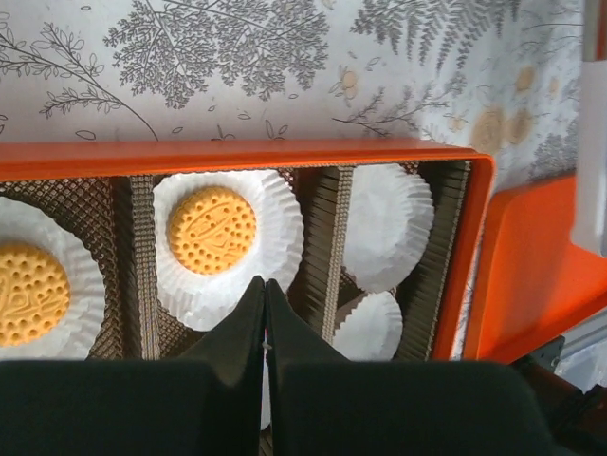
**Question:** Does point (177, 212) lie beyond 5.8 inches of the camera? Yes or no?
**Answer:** yes

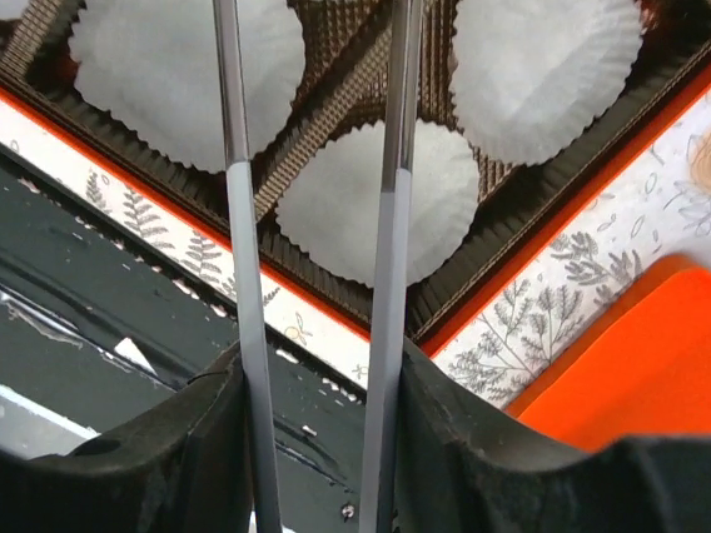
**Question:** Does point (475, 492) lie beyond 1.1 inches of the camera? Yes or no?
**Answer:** yes

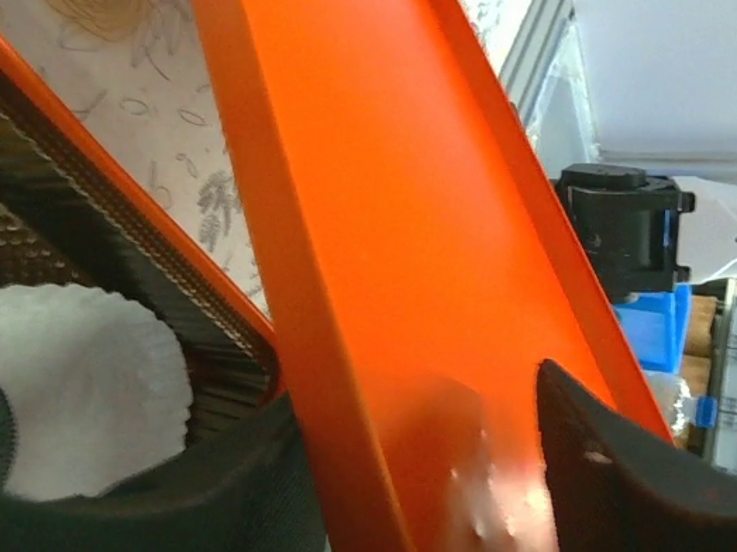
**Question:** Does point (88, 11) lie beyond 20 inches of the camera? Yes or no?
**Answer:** no

